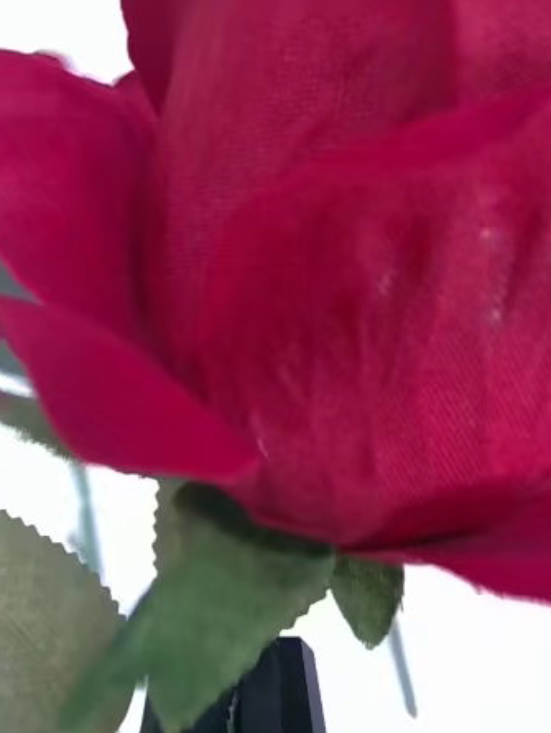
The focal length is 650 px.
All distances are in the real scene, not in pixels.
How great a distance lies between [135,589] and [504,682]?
0.988ft

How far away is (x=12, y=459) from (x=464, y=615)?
319 mm

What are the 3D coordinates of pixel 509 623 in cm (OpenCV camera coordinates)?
(16.4, 18.1, 47.2)

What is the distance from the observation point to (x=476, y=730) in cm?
43.7

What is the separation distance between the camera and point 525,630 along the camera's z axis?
484mm

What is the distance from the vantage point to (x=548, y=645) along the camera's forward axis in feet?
1.643

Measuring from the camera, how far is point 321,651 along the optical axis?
14.10 inches

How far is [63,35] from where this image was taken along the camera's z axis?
11.46 inches

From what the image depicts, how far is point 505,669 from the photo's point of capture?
46.4cm

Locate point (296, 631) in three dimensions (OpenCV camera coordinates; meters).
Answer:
(0.011, 0.140, 0.348)

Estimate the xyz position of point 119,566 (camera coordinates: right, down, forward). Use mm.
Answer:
(-69, 89, 287)

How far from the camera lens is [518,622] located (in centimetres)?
47.9

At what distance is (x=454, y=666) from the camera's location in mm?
428

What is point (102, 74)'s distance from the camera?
11.87 inches
